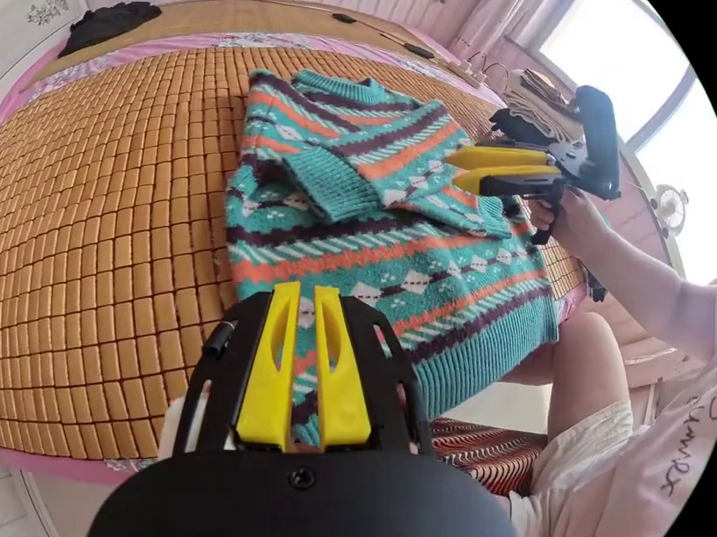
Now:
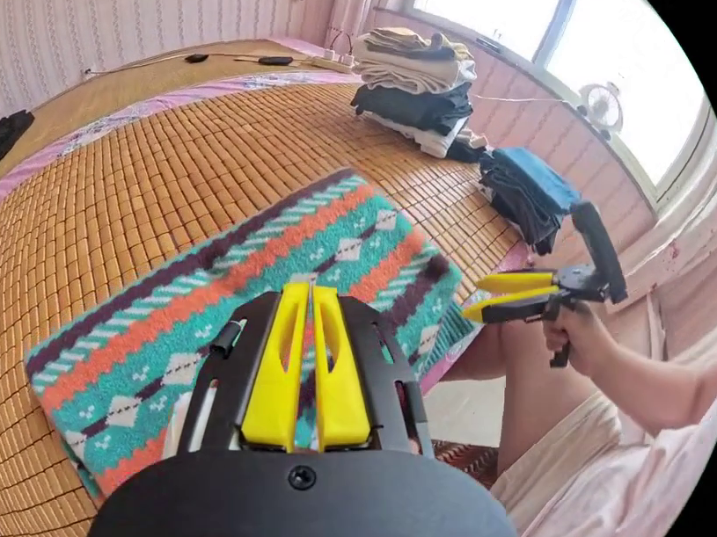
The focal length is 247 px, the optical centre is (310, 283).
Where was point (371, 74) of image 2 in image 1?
[516, 104]
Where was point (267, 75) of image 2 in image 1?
[413, 61]
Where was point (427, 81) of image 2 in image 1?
[558, 130]
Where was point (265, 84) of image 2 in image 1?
[415, 69]
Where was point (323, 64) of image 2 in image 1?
[457, 71]
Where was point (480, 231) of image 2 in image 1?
[563, 261]
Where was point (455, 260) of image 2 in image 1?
[549, 272]
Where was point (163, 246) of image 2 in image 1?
hidden
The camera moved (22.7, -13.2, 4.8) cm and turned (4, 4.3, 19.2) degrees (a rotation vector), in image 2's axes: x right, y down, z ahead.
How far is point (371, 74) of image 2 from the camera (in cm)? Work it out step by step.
Same point in image 1: (516, 104)
Lens distortion: too large to triangulate
Depth by eye ≈ 51.2 cm
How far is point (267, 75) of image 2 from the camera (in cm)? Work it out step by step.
Same point in image 1: (413, 61)
Lens distortion: too large to triangulate
Depth by eye ≈ 75.2 cm
